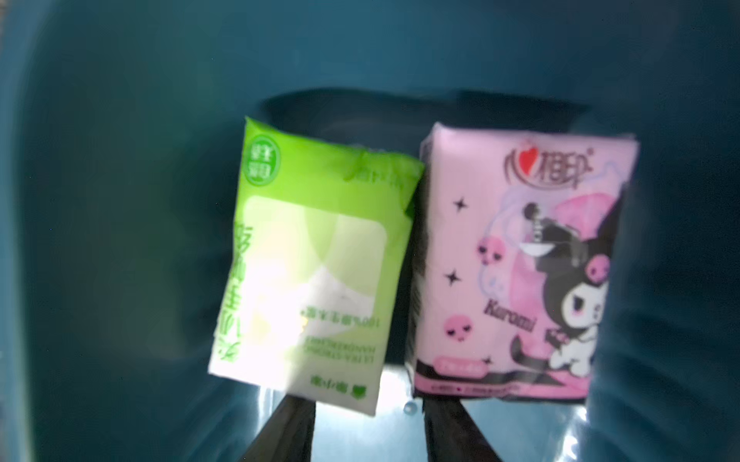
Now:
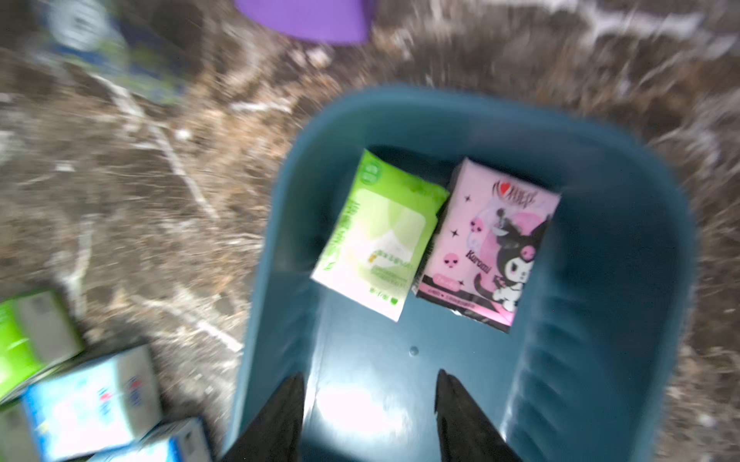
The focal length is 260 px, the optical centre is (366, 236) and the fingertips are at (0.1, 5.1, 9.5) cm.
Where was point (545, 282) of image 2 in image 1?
[622, 291]
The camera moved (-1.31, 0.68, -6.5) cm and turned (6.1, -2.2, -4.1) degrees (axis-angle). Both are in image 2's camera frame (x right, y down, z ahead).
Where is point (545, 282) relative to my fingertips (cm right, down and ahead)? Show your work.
Match in image 1: (622, 291)
Lens distortion: small
With the camera's turn undone = (622, 291) rotated by (-6.1, 2.2, 4.1) degrees = (646, 344)
Disparity in x = 646 - 545 = 101 px
Pixels from centre = 646 - 366 = 280 px
Depth = (focal length × move right - pixels from centre × move ahead) / disparity = (260 × (-1.31) - 280 × (-6.5)) / 101 = (-340.6 - (-1820)) / 101 = 1479.4 / 101 = 14.6 cm
Right of the camera ≈ 10.1 cm
Down from the camera ≈ 2.4 cm
From the fingertips = (right, down, depth) - fingertips = (10.1, 2.4, 14.6) - (0.1, 5.1, 9.5) = (10.0, -2.7, 5.1) cm
Between the fingers? no
